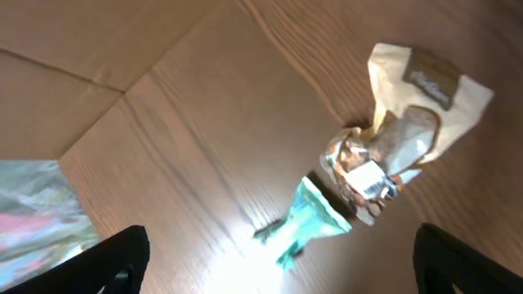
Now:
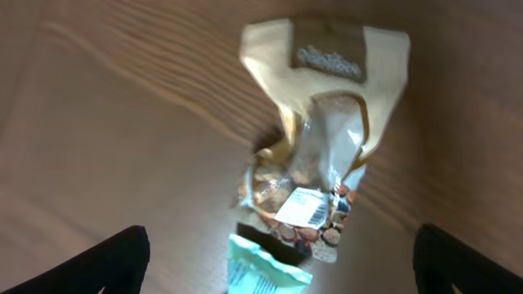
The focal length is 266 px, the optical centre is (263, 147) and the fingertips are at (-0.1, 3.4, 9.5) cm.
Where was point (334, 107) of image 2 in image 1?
[419, 119]
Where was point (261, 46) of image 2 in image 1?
[385, 60]
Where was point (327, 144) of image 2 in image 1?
[401, 143]
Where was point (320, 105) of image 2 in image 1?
[409, 114]
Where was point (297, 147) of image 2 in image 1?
[381, 134]
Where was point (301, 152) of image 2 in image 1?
[384, 137]
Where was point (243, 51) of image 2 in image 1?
[371, 59]
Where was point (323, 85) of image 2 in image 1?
[420, 100]
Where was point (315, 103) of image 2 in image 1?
[408, 110]
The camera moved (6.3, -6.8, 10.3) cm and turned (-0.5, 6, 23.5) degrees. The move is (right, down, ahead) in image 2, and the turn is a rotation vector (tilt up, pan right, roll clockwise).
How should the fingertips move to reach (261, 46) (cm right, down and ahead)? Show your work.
Match in image 1: (385, 60)
Lens distortion: small
With the camera's turn undone = (385, 60) rotated by (0.5, -6, -23.5) degrees = (311, 26)
Parallax in x = 311 − 261 = 50 px
Pixels from centre = 311 − 263 = 48 px
Depth = (focal length × move right − pixels from centre × move ahead) ÷ parallax = (266 × 6.3 − 48 × 10.3) ÷ 50 = (1675.8 − 494.4) ÷ 50 = 1181.4 ÷ 50 = 23.6 cm
Right of the camera = (x − centre x) × depth ÷ focal length = (261 − 263) × 23.6 ÷ 266 = -0.2 cm
Down from the camera = (y − centre y) × depth ÷ focal length = (46 − 147) × 23.6 ÷ 266 = -9.0 cm
Offset = (right, down, depth) − fingertips = (-0.2, -9.0, 23.6) − (-0.1, 3.4, 9.5) = (-0.1, -12.4, 14.1) cm
Would the fingertips close on that exact spot? no
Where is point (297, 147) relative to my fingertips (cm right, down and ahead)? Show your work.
Match in image 1: (381, 134)
Lens distortion: small
With the camera's turn undone = (381, 134) rotated by (0.5, -6, -23.5) degrees = (335, 93)
Parallax in y = 93 − 147 = -54 px
Pixels from centre = 93 − 147 = -54 px
Depth = (focal length × move down − pixels from centre × move ahead) ÷ parallax = (266 × (-6.8) − (-54) × 10.3) ÷ (-54) = (-1808.8 − (-556.2)) ÷ (-54) = -1252.6 ÷ (-54) = 23.2 cm
Right of the camera = (x − centre x) × depth ÷ focal length = (297 − 263) × 23.2 ÷ 266 = 3.0 cm
Down from the camera = (y − centre y) × depth ÷ focal length = (147 − 147) × 23.2 ÷ 266 = 0.0 cm
Offset = (right, down, depth) − fingertips = (3.0, 0.0, 23.2) − (-0.1, 3.4, 9.5) = (3.1, -3.4, 13.7) cm
Would the fingertips close on that exact spot? no
